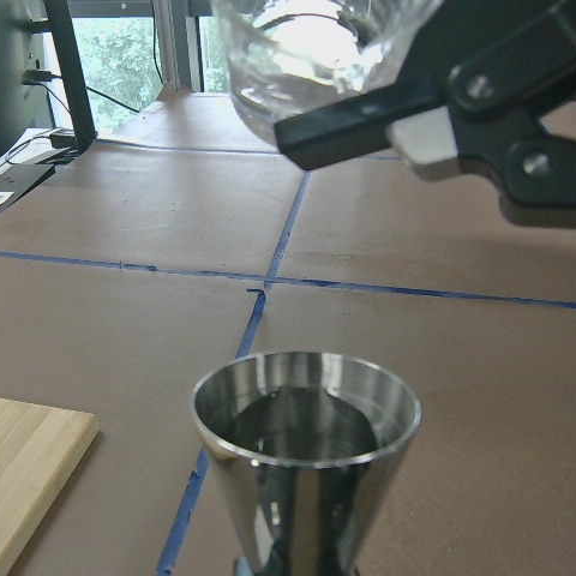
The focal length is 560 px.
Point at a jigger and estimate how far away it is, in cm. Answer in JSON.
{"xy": [306, 432], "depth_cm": 14.0}
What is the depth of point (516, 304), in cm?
55.3
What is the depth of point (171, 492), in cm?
37.9
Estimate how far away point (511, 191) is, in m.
0.110
